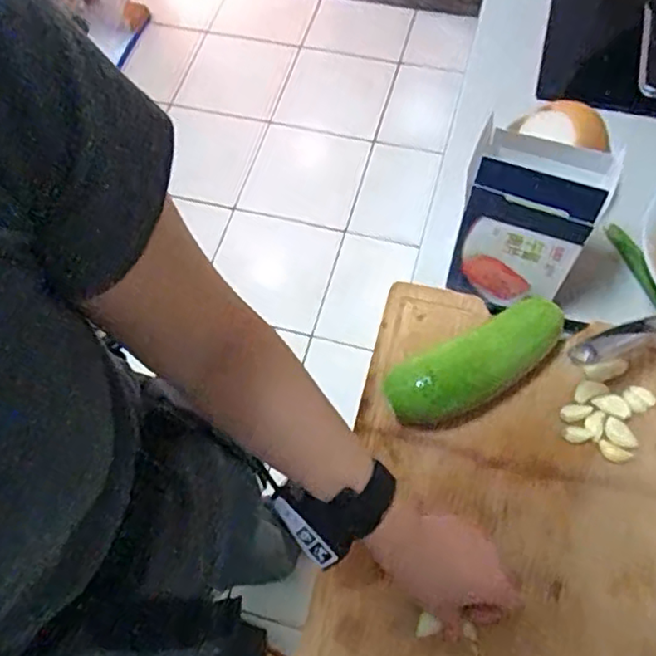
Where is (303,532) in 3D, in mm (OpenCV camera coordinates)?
(-19, 156, 477)

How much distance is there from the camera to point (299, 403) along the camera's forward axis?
429 mm

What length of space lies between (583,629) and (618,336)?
0.25m

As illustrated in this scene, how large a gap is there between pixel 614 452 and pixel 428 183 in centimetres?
151.4

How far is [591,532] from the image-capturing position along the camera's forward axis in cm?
55.2

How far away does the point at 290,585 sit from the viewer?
4.334 feet

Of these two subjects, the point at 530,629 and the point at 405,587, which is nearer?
the point at 405,587

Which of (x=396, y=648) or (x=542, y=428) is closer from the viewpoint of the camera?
(x=396, y=648)

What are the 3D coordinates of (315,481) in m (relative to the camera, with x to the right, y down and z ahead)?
(-0.009, 0.108, 0.443)

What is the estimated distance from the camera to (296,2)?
2240 mm

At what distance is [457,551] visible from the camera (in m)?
0.48

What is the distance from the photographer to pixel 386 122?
2.28 metres

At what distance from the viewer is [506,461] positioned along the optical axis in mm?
588

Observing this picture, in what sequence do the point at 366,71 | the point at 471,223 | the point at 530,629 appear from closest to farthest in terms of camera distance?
the point at 530,629 < the point at 471,223 < the point at 366,71

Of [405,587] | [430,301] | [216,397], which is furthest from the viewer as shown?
[430,301]

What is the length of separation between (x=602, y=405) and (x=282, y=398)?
0.33 meters

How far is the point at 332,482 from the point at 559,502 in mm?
248

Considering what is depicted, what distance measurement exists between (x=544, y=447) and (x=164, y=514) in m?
0.35

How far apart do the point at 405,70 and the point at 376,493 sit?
2.00 m

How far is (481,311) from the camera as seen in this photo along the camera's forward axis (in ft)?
2.14

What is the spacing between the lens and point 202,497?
0.48 m

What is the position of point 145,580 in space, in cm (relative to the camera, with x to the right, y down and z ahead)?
(-12.3, 17.0, 42.3)

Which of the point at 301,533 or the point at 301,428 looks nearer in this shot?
the point at 301,428
